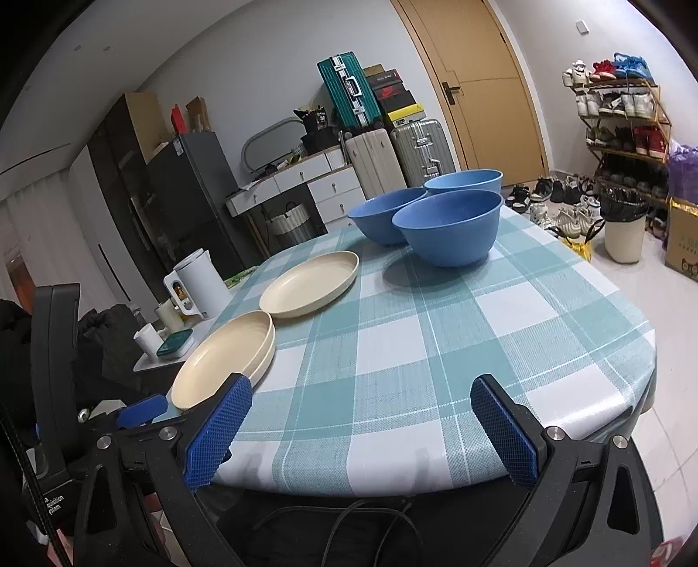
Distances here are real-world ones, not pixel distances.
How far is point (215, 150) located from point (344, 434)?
250.7cm

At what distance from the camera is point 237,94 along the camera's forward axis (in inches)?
64.96

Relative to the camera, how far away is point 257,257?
218.5 cm

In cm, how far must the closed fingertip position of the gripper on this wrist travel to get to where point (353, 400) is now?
13.1

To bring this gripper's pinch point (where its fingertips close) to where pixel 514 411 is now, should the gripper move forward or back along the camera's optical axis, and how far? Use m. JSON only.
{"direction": "back", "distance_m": 0.053}

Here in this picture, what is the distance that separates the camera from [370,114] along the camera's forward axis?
1471 millimetres

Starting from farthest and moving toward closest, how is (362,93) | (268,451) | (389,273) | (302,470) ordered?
1. (362,93)
2. (389,273)
3. (268,451)
4. (302,470)

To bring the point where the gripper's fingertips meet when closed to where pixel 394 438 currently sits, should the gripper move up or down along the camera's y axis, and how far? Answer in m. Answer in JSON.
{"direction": "down", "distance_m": 0.073}

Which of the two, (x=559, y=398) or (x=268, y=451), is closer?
(x=559, y=398)

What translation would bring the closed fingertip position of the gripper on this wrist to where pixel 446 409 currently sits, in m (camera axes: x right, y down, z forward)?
(0.069, 0.052, 0.072)

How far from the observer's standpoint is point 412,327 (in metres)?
0.305

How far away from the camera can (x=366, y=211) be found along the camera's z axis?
0.565m

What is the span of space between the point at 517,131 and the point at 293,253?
7.674 feet

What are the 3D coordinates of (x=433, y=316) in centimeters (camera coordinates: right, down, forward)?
(8.4, 1.7, 30.6)

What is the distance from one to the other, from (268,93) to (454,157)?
1705 millimetres

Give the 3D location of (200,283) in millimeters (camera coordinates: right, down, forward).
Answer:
(-539, -64, 784)

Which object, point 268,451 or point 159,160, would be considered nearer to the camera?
point 268,451

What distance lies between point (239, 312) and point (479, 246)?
479 millimetres

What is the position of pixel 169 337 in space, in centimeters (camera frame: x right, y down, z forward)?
(-65.4, 12.1, 74.0)

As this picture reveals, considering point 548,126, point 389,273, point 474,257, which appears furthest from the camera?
point 548,126

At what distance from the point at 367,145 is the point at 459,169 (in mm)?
934

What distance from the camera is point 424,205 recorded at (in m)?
0.425

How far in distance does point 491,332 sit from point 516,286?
0.284 feet

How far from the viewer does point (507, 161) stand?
1915 mm

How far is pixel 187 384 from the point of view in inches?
13.29

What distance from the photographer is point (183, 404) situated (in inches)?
11.36

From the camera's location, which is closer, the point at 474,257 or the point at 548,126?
the point at 474,257
